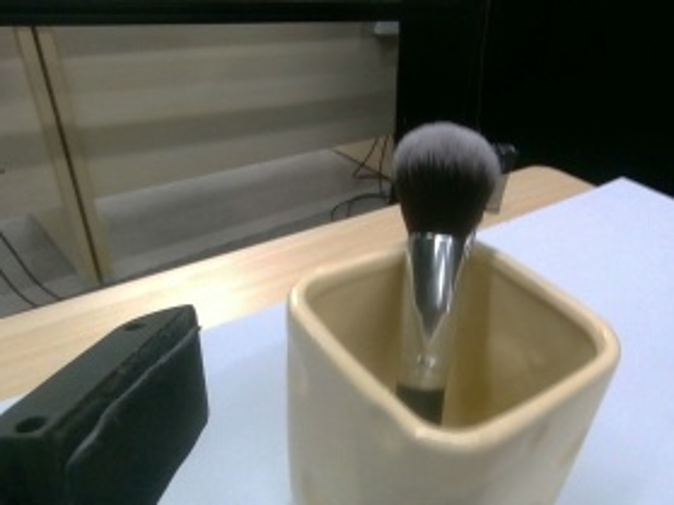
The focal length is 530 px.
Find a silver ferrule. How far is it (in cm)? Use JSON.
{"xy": [436, 252], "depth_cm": 17.1}
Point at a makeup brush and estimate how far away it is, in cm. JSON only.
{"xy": [443, 158], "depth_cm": 16.6}
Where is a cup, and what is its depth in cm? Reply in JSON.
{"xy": [426, 498], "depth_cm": 12.6}
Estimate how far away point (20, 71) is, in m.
1.04
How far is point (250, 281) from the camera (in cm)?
37.5
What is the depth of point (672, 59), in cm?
94.1
